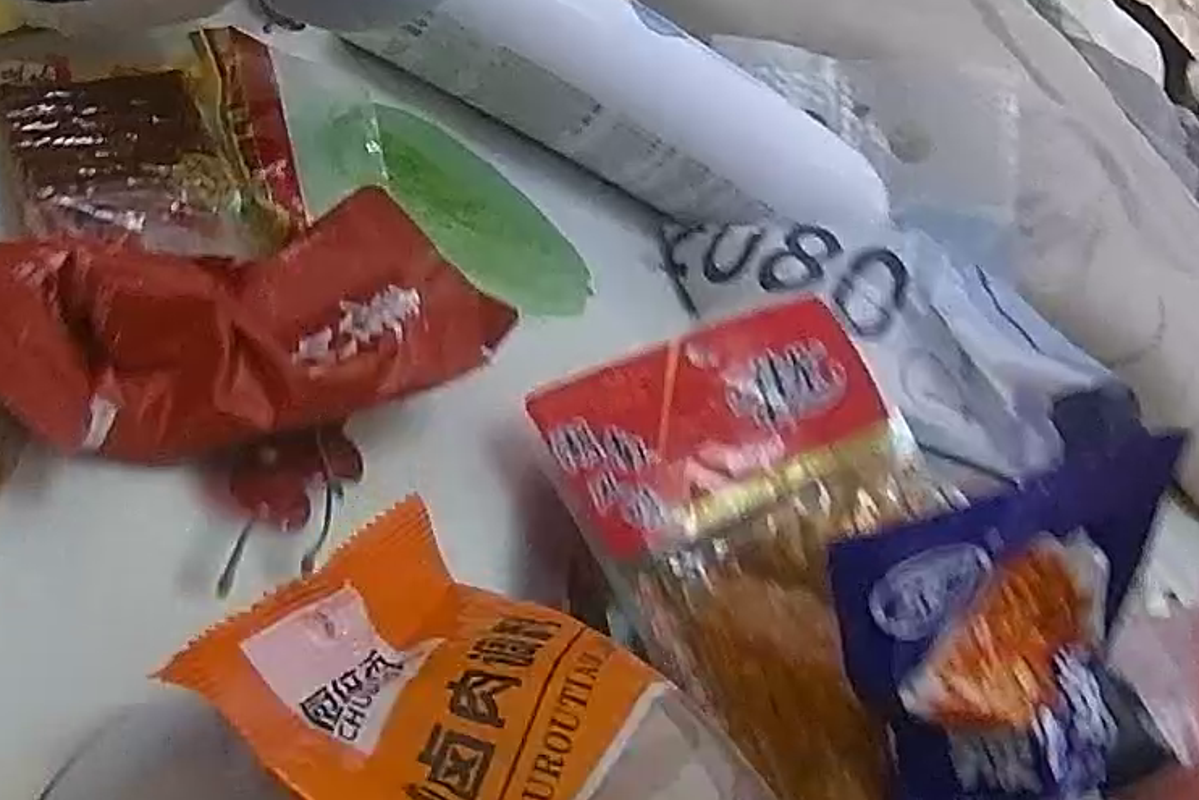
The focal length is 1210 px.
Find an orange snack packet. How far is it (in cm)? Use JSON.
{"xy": [464, 737], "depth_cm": 15.6}
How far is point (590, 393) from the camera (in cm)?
29.5
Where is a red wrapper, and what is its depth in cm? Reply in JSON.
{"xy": [202, 332], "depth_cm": 23.0}
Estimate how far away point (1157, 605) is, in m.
0.36
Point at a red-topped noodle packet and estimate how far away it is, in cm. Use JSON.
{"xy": [719, 492], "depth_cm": 29.5}
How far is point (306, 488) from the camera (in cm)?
25.5
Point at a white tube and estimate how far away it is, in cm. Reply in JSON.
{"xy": [640, 86], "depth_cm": 36.3}
